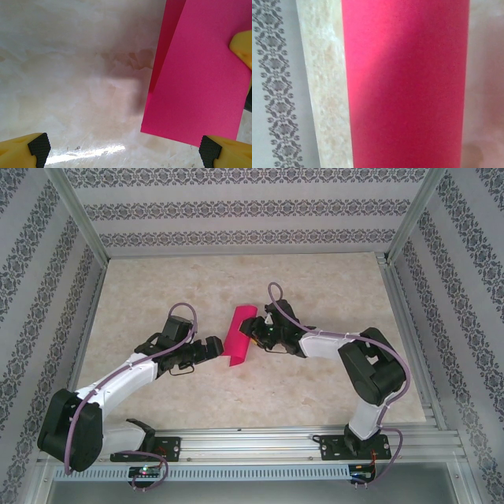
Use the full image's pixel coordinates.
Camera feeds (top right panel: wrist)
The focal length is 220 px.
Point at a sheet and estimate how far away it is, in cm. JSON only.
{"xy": [406, 87], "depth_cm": 6.3}
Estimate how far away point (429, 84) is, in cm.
6.4
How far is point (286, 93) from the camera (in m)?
0.596
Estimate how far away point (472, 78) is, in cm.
14.8
